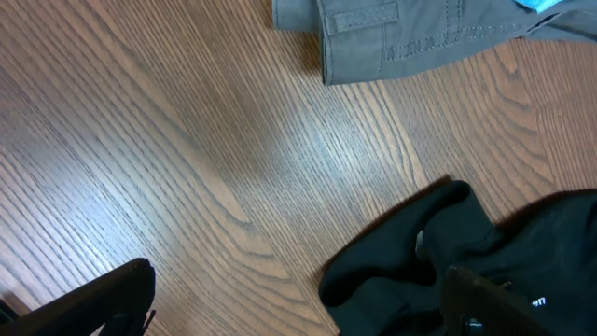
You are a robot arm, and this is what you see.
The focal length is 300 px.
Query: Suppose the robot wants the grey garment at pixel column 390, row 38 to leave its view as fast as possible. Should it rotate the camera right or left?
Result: left
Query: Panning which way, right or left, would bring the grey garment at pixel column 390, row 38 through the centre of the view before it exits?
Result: right
